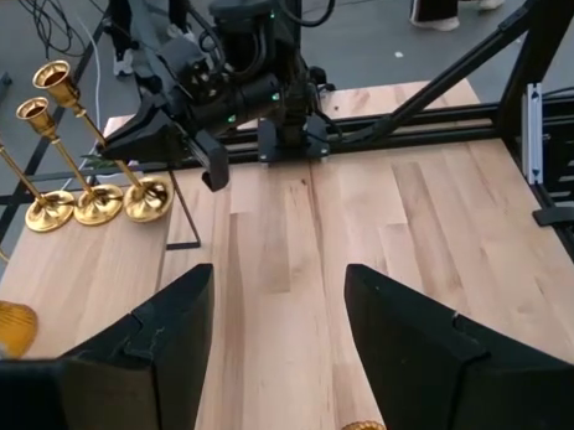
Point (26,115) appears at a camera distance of 39.8 cm.
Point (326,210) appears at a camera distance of 66.7 cm.
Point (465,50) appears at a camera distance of 240.4 cm.
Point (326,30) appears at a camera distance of 267.1 cm.
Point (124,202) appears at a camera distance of 50.1 cm.
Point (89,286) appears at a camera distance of 43.0 cm.
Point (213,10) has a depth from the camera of 38.6 cm.
